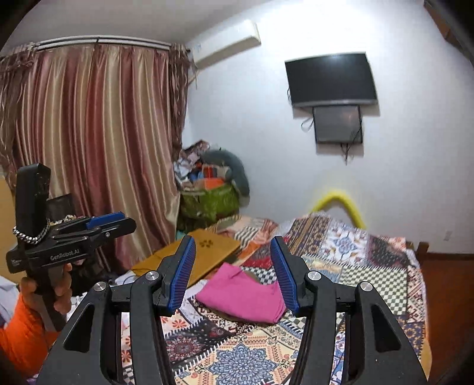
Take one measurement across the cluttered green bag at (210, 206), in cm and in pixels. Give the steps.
True size ≈ 63.7 cm
Edges: (179, 212), (239, 202)
Size in the image = √((239 − 179)² + (212 − 202)²) = 61 px
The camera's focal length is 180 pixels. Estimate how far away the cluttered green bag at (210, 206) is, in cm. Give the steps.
Depth = focal length × true size / size in the image = 180 × 63.7 / 61 = 188.0 cm
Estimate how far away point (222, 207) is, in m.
1.760
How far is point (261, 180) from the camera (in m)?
1.788
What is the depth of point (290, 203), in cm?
165.9
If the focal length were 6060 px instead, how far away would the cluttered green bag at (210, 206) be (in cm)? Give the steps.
Depth = focal length × true size / size in the image = 6060 × 63.7 / 61 = 6328.2 cm
